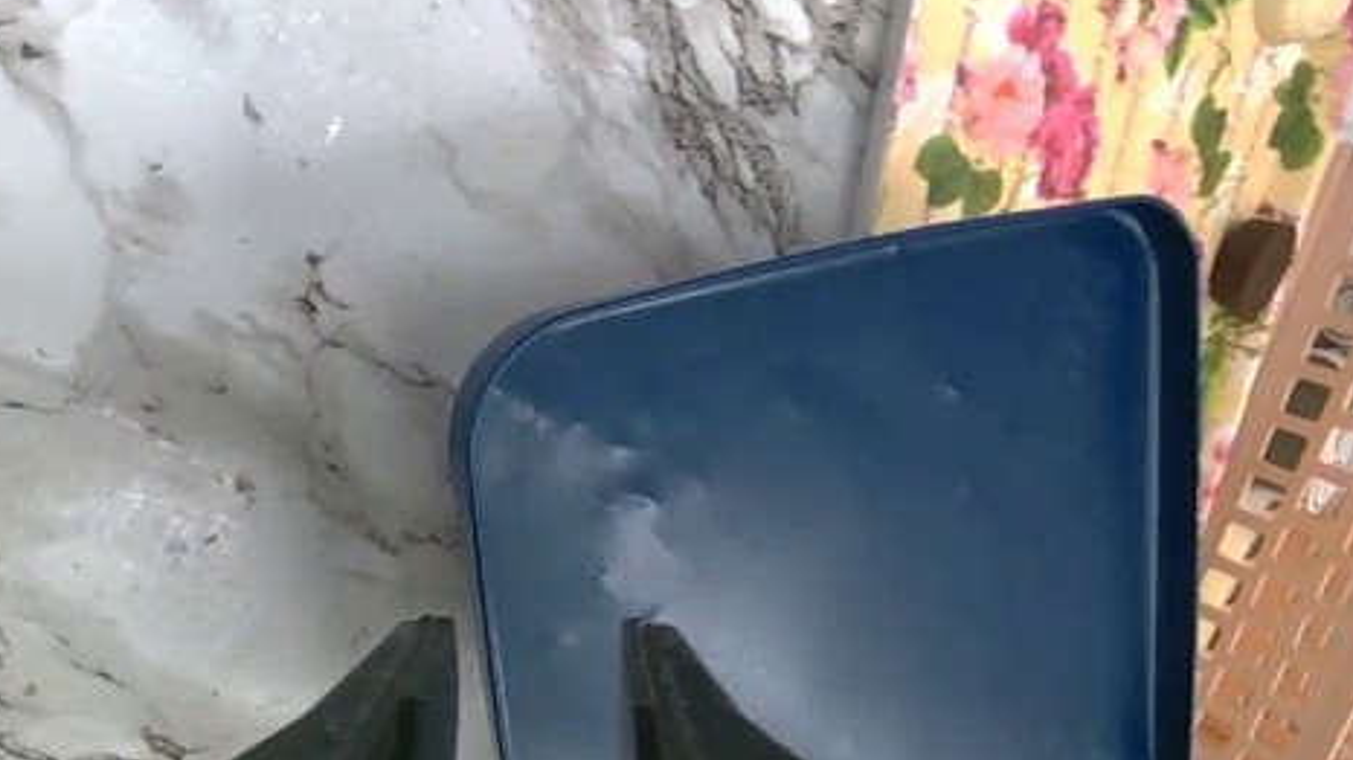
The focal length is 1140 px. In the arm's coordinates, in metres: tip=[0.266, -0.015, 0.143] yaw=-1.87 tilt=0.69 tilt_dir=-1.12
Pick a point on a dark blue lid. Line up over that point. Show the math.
Dark blue lid: at (886, 465)
Where the gripper would land: (248, 377)
Offset right in the image ≈ 0.110 m
Offset up in the image ≈ -0.014 m
Image right, in the arm's axes = (cos(yaw), sin(yaw)) = (cos(-1.87), sin(-1.87)) = (-0.295, -0.956)
Image up, in the arm's axes = (-sin(yaw), cos(yaw)) = (0.956, -0.295)
Move = offset right * image right + offset up * image up = 0.110 * (-0.295, -0.956) + (-0.014) * (0.956, -0.295) = (-0.046, -0.101) m
New position = tip + move = (0.266, -0.015) + (-0.046, -0.101) = (0.220, -0.116) m
Length of the move = sqrt((-0.046)^2 + (-0.101)^2) = 0.111 m
Lined up already (within 0.02 m)? 0.111 >= 0.02, so no
